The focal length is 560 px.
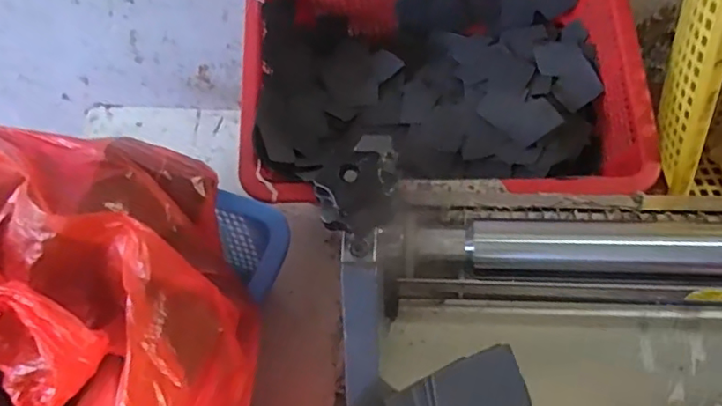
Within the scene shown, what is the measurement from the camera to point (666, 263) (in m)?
0.364

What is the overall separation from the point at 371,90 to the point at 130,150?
0.277m

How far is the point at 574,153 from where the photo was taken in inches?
22.60

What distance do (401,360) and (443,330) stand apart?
3.6cm

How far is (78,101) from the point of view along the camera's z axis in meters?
0.874

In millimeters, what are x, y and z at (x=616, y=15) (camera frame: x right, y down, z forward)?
(263, -193, 562)

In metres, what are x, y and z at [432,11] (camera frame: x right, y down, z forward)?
(0.086, -0.228, 0.669)

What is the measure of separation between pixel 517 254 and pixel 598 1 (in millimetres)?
363

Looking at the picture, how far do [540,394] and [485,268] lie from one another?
0.092m

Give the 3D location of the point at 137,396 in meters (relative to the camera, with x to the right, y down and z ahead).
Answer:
(-0.128, 0.111, 0.333)

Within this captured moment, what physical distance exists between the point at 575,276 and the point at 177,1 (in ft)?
1.837

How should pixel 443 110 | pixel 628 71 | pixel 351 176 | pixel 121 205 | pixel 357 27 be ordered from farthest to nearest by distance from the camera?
pixel 357 27 → pixel 443 110 → pixel 628 71 → pixel 121 205 → pixel 351 176

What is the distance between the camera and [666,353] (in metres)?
0.368

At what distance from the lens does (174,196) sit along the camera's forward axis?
466mm

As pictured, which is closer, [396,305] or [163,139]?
[396,305]

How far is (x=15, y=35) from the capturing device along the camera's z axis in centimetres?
74.8

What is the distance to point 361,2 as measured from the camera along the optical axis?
666 millimetres

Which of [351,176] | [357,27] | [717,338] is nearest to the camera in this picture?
[351,176]

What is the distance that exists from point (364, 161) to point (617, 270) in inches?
7.90

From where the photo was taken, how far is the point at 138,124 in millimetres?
746

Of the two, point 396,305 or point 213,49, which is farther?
point 213,49

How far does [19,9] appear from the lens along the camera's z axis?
0.707m

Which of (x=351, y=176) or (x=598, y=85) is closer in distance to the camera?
(x=351, y=176)
